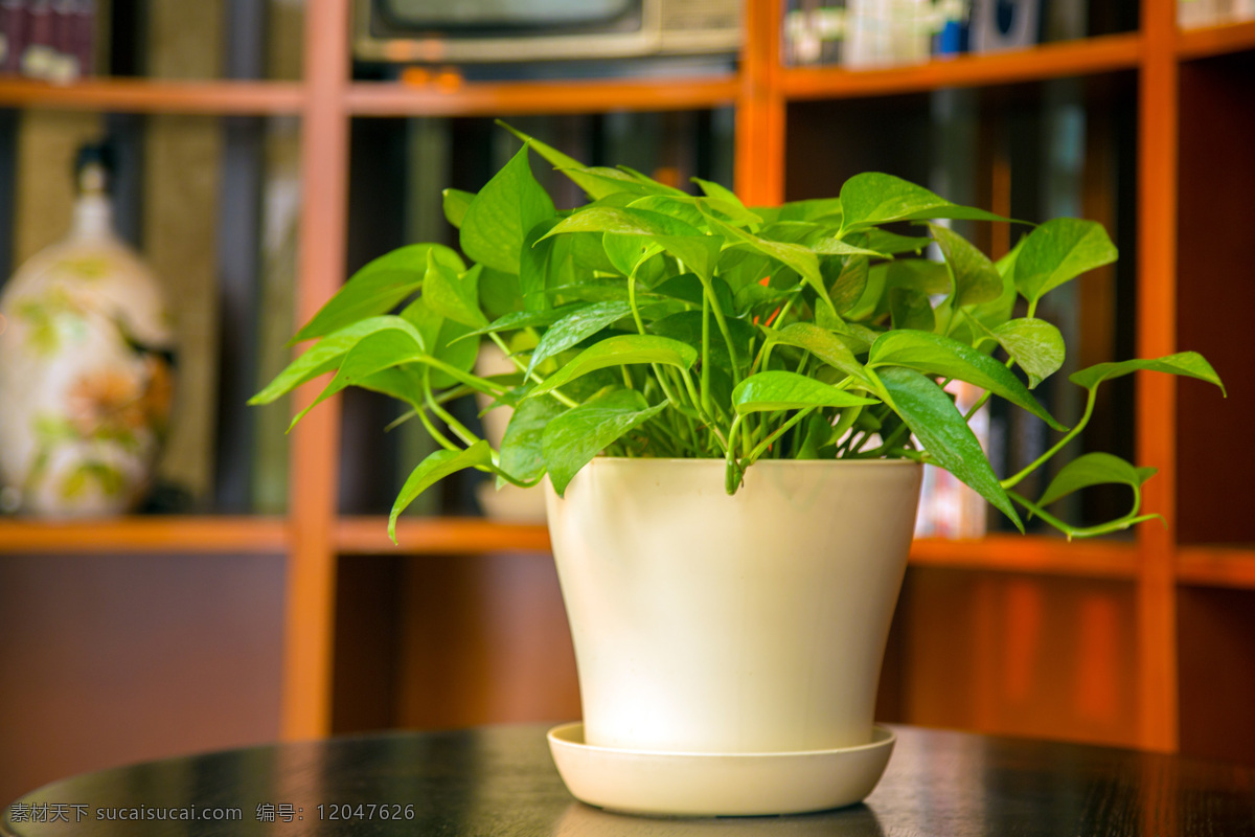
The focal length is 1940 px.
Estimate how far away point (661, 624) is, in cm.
95.6
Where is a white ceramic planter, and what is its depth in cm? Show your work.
Pixel: (732, 598)
Opposite edges: (571, 624), (899, 577)
Size in the image = √((899 − 571)² + (624 − 577)²) = 331 px
True size ≈ 16.3 cm
Depth = focal length × true size ÷ size in the image = 1940 × 16.3 ÷ 331 = 95.5 cm
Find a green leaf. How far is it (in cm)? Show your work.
Pixel: (953, 366)
Opposite edges: (877, 339), (1063, 427)
Size in the image = √((1063 − 877)² + (427 − 339)²) = 206 px
True size ≈ 9.3 cm
Depth = focal length × true size ÷ size in the image = 1940 × 9.3 ÷ 206 = 87.6 cm
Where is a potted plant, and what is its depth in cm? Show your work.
Pixel: (721, 440)
Opposite edges: (359, 275), (1149, 516)
Size in the image = √((1149 − 359)² + (516 − 275)²) = 826 px
True size ≈ 40.6 cm
Depth = focal length × true size ÷ size in the image = 1940 × 40.6 ÷ 826 = 95.4 cm
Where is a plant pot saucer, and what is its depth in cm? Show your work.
Pixel: (716, 777)
Opposite edges: (558, 772), (877, 779)
Size in the image = √((877 − 558)² + (779 − 772)²) = 319 px
True size ≈ 15.7 cm
Depth = focal length × true size ÷ size in the image = 1940 × 15.7 ÷ 319 = 95.5 cm
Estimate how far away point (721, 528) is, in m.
0.941
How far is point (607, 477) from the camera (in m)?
0.955
